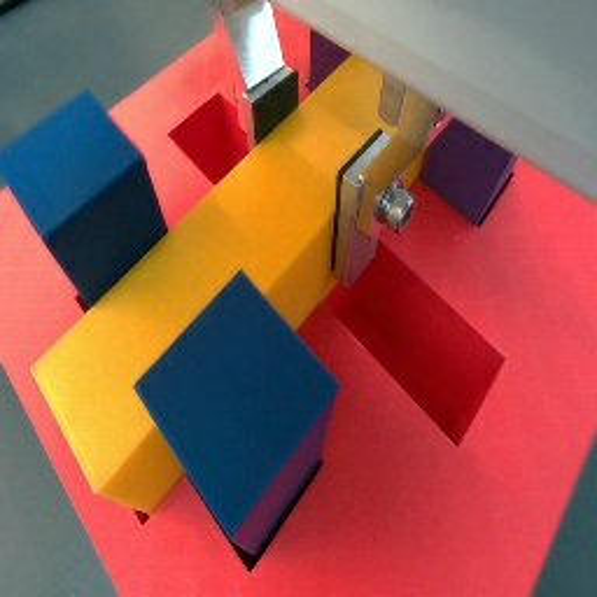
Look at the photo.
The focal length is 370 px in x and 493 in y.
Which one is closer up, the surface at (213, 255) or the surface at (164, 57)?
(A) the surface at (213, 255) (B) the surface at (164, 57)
(A)
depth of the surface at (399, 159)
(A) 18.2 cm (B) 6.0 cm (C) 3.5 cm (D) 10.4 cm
(D)
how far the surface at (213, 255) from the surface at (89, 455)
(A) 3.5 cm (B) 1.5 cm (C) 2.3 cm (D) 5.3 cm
(D)
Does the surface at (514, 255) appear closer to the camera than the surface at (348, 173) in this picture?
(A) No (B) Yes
(A)
